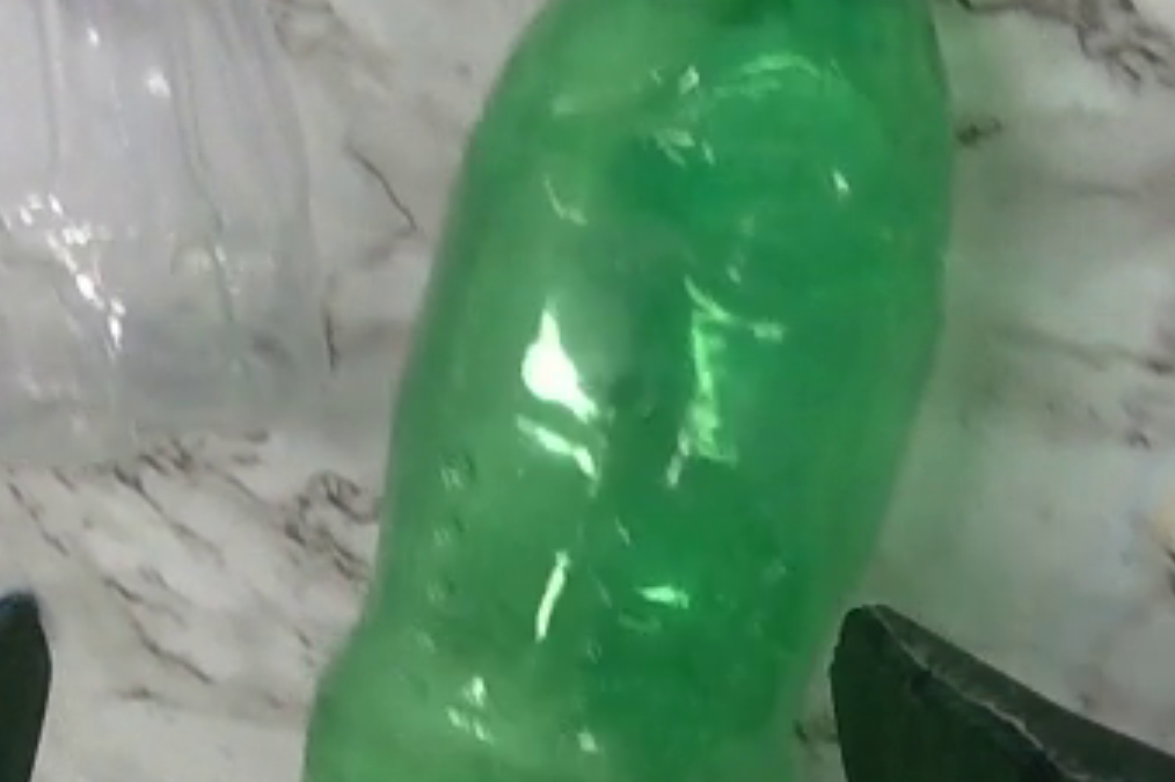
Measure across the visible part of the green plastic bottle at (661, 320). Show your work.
True size ~ 5.6 cm
Edges: (440, 259), (919, 393)
Size in the image = sqrt((919 - 440)**2 + (393 - 259)**2) = 497 px
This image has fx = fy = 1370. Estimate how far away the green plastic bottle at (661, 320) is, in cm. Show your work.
Depth = focal length * true size / size in the image = 1370 * 5.6 / 497 = 15.4 cm
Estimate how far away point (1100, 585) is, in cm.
17.7
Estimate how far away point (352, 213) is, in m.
0.219
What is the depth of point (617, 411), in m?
0.146
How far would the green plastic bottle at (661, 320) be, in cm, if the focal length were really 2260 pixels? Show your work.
Depth = focal length * true size / size in the image = 2260 * 5.6 / 497 = 25.5 cm
